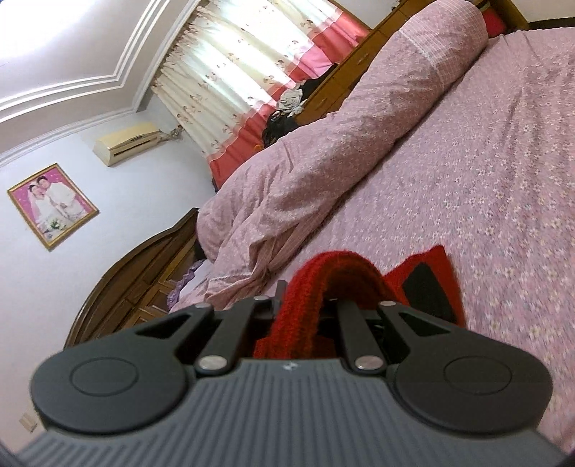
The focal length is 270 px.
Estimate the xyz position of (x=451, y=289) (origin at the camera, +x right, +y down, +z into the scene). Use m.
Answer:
(0.162, 0.068, 0.231)

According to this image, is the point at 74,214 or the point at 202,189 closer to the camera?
the point at 74,214

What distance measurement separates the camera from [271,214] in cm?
77.2

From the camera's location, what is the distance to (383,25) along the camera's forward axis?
5.530 ft

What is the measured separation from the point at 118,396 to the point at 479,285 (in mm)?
287

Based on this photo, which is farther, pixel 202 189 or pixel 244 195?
pixel 202 189

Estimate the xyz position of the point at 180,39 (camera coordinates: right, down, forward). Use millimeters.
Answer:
(-1256, -2064, 2300)

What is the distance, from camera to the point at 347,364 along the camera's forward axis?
0.190 ft

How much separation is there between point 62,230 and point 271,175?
1.513m

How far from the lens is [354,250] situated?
0.512 meters

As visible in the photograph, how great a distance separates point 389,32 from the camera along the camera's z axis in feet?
5.590

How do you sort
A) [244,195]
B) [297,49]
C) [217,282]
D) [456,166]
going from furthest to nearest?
[297,49], [244,195], [217,282], [456,166]

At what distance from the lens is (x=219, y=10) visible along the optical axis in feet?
6.850

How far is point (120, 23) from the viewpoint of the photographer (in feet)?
5.012

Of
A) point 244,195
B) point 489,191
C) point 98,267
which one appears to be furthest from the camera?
point 98,267

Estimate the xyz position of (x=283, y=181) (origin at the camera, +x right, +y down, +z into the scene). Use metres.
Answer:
(-0.023, -0.118, 0.767)

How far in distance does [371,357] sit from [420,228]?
0.358 m

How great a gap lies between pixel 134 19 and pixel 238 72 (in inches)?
50.78

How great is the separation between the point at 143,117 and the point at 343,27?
2.460 meters

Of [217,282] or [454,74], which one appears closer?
[454,74]

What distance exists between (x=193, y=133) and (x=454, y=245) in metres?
2.950

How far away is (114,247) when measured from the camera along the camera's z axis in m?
1.609

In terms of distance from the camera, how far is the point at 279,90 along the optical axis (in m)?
2.591
